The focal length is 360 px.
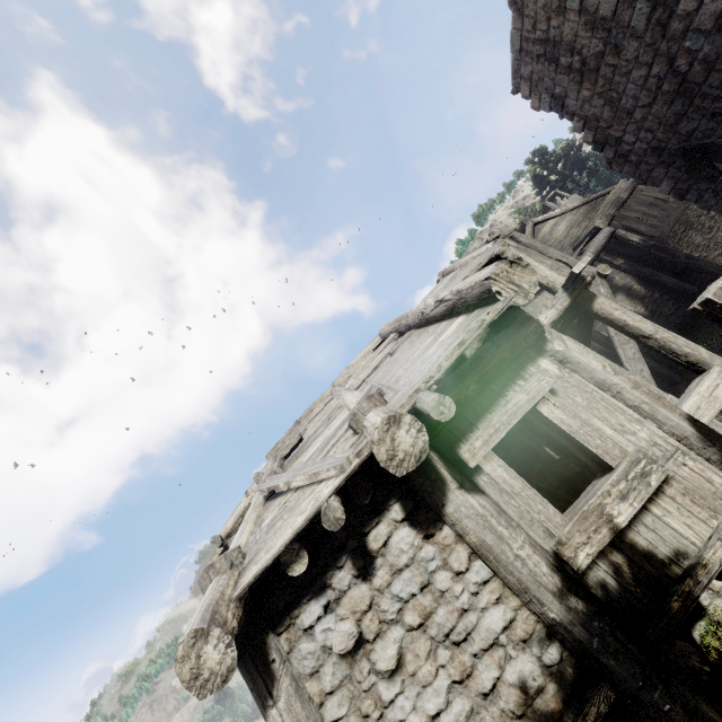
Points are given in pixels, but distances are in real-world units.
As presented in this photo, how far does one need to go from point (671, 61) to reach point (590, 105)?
8.56ft

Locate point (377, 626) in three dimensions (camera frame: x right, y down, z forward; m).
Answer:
(0.16, 2.67, 3.63)

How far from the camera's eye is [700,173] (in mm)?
10758

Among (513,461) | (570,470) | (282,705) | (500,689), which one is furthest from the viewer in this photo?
(513,461)

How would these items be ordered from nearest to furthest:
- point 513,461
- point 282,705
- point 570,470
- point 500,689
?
point 500,689, point 282,705, point 570,470, point 513,461

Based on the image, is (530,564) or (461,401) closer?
(530,564)

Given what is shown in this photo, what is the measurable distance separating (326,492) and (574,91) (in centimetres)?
1404

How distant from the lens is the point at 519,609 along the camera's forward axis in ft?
11.1

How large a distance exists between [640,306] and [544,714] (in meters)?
18.3

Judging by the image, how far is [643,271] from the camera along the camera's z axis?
16.6 meters

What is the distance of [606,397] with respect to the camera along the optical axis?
4012mm

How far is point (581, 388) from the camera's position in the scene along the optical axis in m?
4.11

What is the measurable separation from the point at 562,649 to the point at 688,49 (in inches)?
486

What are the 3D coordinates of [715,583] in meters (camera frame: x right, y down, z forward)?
(6.56, 4.12, 6.67)

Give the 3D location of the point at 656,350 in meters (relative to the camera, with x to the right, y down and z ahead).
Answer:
(5.36, -0.19, 6.56)

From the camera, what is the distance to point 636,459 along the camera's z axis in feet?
12.0

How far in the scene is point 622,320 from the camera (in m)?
6.71

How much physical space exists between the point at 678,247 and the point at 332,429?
64.4 ft

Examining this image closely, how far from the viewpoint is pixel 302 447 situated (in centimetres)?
738

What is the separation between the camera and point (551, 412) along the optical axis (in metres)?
4.07

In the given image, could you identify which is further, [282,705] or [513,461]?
[513,461]

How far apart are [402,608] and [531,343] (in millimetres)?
3276

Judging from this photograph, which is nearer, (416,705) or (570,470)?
(416,705)
